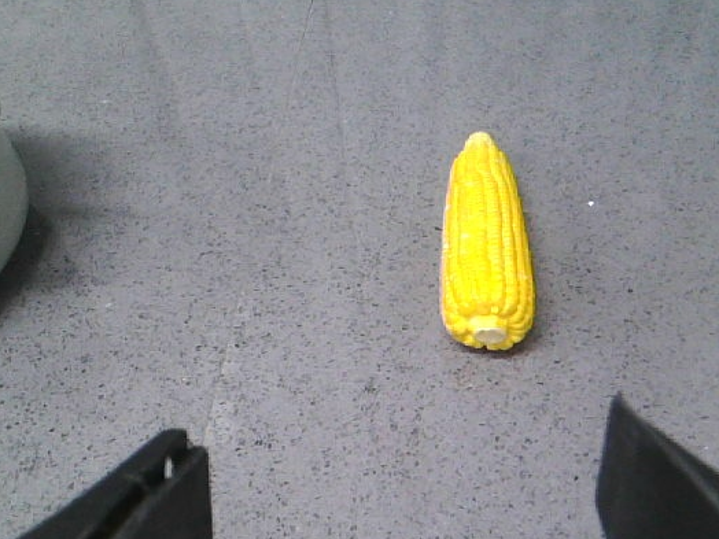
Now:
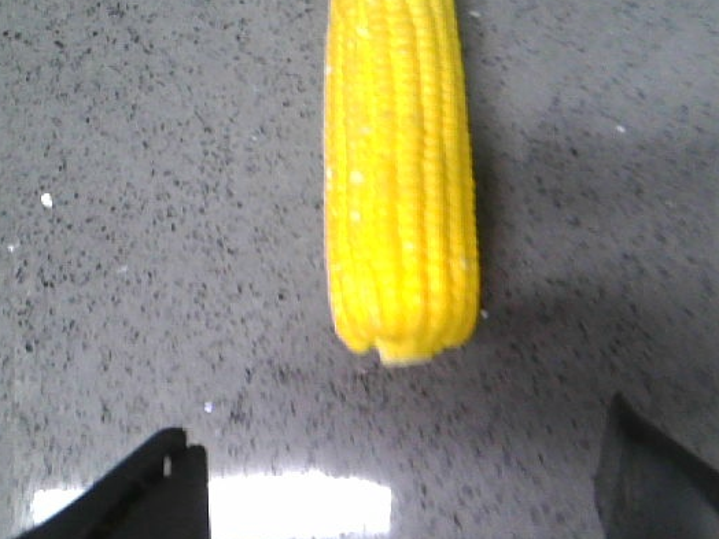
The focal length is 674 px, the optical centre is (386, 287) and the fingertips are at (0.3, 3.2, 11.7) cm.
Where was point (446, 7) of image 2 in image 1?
[513, 183]
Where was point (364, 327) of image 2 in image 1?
[466, 300]
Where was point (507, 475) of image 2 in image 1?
[556, 433]
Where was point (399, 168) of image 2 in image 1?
[489, 231]
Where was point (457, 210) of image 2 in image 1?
[521, 255]
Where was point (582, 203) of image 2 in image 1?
[595, 293]
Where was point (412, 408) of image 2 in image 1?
[488, 391]
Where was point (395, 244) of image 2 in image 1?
[487, 261]
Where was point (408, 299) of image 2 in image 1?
[494, 285]
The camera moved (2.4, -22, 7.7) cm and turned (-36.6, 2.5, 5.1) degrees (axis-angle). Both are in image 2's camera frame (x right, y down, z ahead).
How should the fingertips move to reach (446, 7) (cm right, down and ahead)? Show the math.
Match in image 1: (513, 183)
Lens distortion: small
With the camera's turn undone = (513, 183) rotated by (36.6, -2.5, -5.1) degrees = (489, -408)
Parallax in y = -408 - 7 = -415 px
Pixels from centre = -408 - 287 = -695 px
Depth = (focal length * move down - pixels from centre * move ahead) / parallax = (674 * (-22) - (-695) * 7.7) / (-415) = (-14828 - (-5351.5)) / (-415) = -9476.5 / (-415) = 22.8 cm
Right of the camera = (x - centre x) * depth / focal length = (446 - 386) * 22.8 / 674 = 2.0 cm
Down from the camera = (y - centre y) * depth / focal length = (7 - 287) * 22.8 / 674 = -9.5 cm
Offset = (right, down, depth) - fingertips = (2.0, -9.5, 22.8) - (0.3, 3.2, 11.7) = (1.7, -12.7, 11.1) cm
Between the fingers? no
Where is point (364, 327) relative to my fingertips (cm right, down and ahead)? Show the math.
Match in image 1: (466, 300)
Lens distortion: small
With the camera's turn undone = (466, 300) rotated by (36.6, -2.5, -5.1) degrees = (428, -200)
Parallax in y = -200 - 327 = -527 px
Pixels from centre = -200 - 287 = -487 px
Depth = (focal length * move down - pixels from centre * move ahead) / parallax = (674 * (-22) - (-487) * 7.7) / (-527) = (-14828 - (-3749.9)) / (-527) = -11078.1 / (-527) = 21.0 cm
Right of the camera = (x - centre x) * depth / focal length = (364 - 386) * 21.0 / 674 = -0.7 cm
Down from the camera = (y - centre y) * depth / focal length = (327 - 287) * 21.0 / 674 = 1.2 cm
Offset = (right, down, depth) - fingertips = (-0.7, 1.2, 21.0) - (0.3, 3.2, 11.7) = (-1.0, -2.0, 9.3) cm
Between the fingers? no
